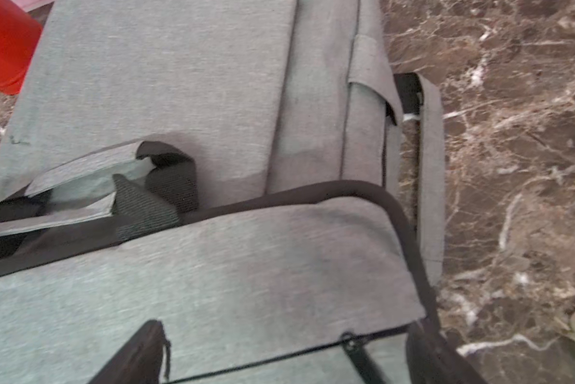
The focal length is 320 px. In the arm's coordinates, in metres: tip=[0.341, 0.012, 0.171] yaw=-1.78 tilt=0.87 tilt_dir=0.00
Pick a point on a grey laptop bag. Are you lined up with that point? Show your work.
Grey laptop bag: at (210, 63)
Going straight down, the gripper lands at: (314, 321)
Offset right in the image ≈ -0.081 m
Offset up in the image ≈ 0.165 m
Image right, in the arm's axes = (cos(yaw), sin(yaw)) = (cos(-1.78), sin(-1.78)) = (-0.208, -0.978)
Image up, in the arm's axes = (-sin(yaw), cos(yaw)) = (0.978, -0.208)
Move = offset right × image right + offset up × image up = -0.081 × (-0.208, -0.978) + 0.165 × (0.978, -0.208) = (0.178, 0.045) m
New position = tip + move = (0.341, 0.012) + (0.178, 0.045) = (0.519, 0.057) m
Distance to move = √(0.178² + 0.045²) = 0.184 m
Lined up (within 0.02 m)? 0.184 ≥ 0.02, so no
